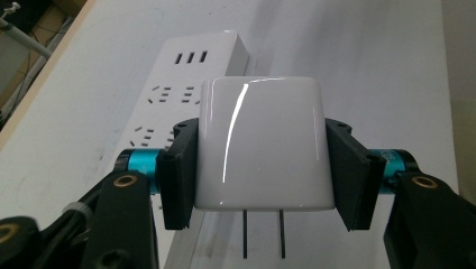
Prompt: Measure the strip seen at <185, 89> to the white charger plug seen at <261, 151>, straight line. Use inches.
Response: 6.0in

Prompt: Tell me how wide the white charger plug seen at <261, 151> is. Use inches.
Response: 1.6in

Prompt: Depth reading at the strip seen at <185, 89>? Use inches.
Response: 8.3in

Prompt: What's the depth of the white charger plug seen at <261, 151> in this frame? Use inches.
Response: 3.0in

